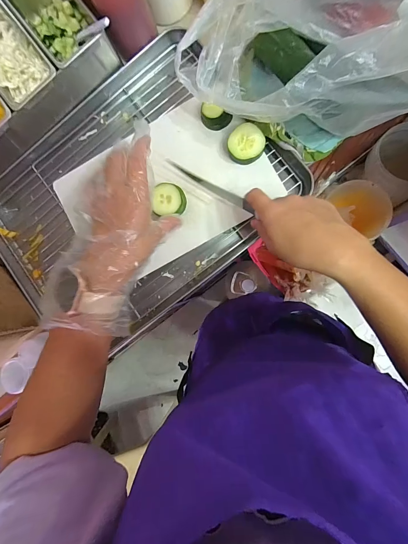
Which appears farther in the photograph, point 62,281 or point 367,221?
point 367,221

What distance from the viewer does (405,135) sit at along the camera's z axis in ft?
2.41

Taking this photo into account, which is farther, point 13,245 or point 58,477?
point 13,245

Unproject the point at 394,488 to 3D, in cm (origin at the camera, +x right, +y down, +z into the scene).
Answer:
(10.0, 11.3, 14.7)

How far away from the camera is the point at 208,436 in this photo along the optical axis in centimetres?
19.5

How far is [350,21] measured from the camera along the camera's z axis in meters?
0.27

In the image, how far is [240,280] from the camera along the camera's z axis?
92.6cm

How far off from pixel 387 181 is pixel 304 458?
73.2 cm

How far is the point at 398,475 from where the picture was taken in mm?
153

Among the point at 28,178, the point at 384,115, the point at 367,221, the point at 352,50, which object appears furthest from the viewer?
the point at 367,221

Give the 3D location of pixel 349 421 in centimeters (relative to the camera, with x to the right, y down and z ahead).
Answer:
(9.8, 10.0, 18.8)

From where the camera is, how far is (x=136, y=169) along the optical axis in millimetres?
274

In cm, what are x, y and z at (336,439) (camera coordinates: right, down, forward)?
(8.3, 10.5, 17.5)

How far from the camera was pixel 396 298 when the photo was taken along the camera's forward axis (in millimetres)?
243

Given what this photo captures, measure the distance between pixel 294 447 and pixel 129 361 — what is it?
4.103ft

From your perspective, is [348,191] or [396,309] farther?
[348,191]

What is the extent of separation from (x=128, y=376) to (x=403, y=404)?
1.28 metres

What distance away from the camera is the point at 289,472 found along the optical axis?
0.16 meters

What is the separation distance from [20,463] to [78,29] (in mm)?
504

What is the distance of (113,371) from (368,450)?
4.272ft

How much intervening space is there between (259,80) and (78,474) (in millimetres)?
484

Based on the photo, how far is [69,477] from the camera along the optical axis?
241 millimetres

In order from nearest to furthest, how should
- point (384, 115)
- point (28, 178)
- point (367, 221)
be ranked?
1. point (384, 115)
2. point (28, 178)
3. point (367, 221)
